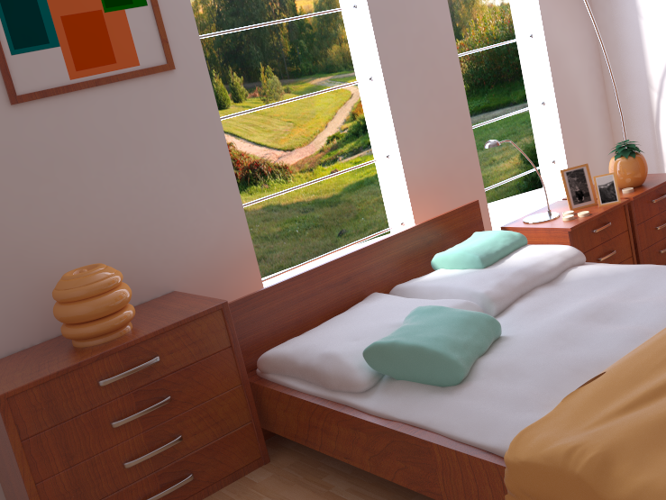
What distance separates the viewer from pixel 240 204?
324cm

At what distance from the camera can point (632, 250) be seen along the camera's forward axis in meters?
3.70

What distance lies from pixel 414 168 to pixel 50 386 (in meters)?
2.05

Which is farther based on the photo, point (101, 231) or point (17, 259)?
point (101, 231)

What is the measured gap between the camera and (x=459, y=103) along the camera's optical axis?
13.1 ft

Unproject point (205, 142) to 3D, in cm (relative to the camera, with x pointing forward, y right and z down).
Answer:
(313, -51, -42)

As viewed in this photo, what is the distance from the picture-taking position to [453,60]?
3953 mm

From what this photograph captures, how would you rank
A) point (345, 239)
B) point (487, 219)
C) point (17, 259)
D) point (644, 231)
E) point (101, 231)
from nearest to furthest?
point (17, 259) → point (101, 231) → point (644, 231) → point (487, 219) → point (345, 239)

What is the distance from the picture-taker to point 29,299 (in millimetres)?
2739

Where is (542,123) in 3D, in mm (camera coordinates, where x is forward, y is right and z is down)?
(4554, 1180, -711)

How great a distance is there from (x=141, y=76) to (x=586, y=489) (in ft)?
6.82

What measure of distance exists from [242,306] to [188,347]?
36 centimetres

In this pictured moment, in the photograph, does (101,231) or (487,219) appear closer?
(101,231)

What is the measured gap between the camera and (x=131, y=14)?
9.57 feet

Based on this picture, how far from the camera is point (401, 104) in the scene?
12.3ft

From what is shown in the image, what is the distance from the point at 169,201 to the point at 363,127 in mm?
3191

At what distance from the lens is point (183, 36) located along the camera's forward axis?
10.0 ft

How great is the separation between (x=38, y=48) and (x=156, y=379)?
122 centimetres

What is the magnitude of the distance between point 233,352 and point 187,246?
1.78 feet

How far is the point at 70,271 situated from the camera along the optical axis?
8.70 ft

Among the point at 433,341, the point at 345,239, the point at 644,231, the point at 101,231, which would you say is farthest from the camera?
the point at 345,239

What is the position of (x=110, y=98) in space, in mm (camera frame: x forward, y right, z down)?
(2889, -817, -556)
